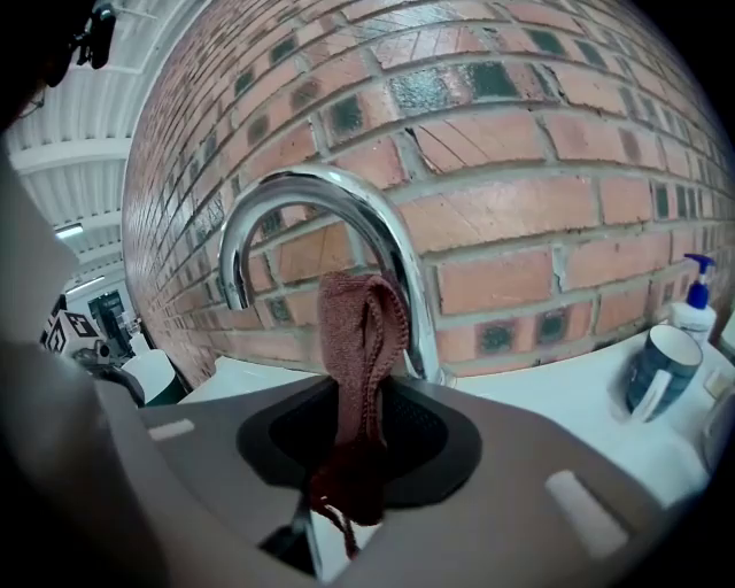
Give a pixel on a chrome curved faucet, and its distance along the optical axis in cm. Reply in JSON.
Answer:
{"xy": [325, 188], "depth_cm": 7.3}

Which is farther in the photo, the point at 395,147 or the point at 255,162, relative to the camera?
the point at 255,162

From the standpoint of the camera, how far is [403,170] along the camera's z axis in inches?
5.15

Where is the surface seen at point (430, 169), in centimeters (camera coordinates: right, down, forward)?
(5.4, -10.3, 12.4)

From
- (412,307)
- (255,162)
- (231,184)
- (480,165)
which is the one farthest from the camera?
(231,184)

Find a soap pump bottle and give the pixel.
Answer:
(694, 296)

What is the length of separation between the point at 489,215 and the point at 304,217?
0.18 m

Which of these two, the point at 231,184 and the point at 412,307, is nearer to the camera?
the point at 412,307

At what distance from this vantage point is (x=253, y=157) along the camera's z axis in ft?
0.55

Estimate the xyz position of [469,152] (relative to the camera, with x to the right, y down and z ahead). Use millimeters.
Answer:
(85, -115, 108)

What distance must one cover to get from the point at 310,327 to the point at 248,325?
148 mm

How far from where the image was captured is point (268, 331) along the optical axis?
0.850 ft

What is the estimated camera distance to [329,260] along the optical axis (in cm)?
18.2

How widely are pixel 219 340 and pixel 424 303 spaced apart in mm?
493

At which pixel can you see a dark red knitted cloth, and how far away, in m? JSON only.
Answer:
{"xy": [357, 346], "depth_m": 0.094}

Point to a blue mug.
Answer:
[651, 364]

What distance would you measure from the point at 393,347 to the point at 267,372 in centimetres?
31.5

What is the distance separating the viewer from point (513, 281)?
0.13 meters

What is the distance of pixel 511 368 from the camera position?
154 millimetres

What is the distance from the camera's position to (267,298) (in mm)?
233

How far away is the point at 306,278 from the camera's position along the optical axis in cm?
19.9
